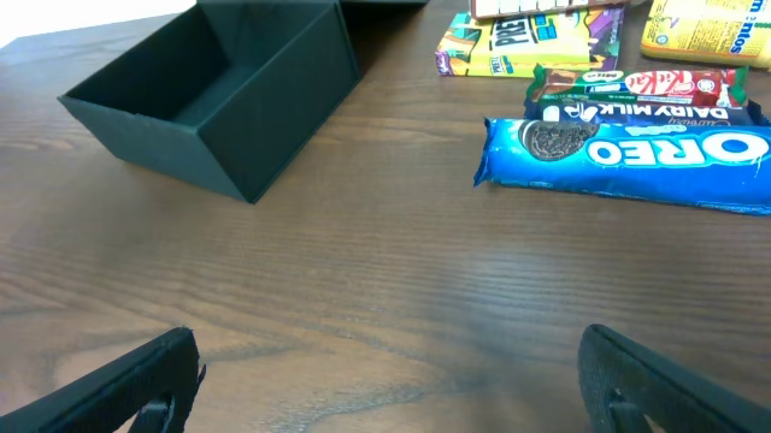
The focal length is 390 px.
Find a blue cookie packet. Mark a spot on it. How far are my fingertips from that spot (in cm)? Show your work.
Where the fingertips would meet: at (381, 358), depth ≈ 9.5 cm
Blue cookie packet: at (694, 166), depth ≈ 21.2 cm
Forward = object depth - fingertip depth = 21.2 - 9.5 = 11.7 cm
Right of the fingertips ≈ 17.2 cm
Down from the fingertips ≈ -6.1 cm
Distance = √(forward² + right² + down²) = √(11.7² + 17.2² + (-6.1)²) = 21.7 cm
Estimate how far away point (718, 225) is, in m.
0.22
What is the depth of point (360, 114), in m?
0.36
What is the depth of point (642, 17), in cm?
35.3
